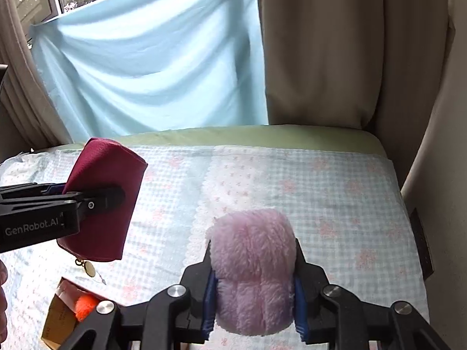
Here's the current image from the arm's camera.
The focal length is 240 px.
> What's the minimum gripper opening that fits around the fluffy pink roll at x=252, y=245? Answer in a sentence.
Width-wise, the fluffy pink roll at x=252, y=245 comes in at 3.2 centimetres.
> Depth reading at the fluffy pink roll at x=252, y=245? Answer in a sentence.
In this image, the depth of the fluffy pink roll at x=252, y=245 is roughly 9.6 centimetres.
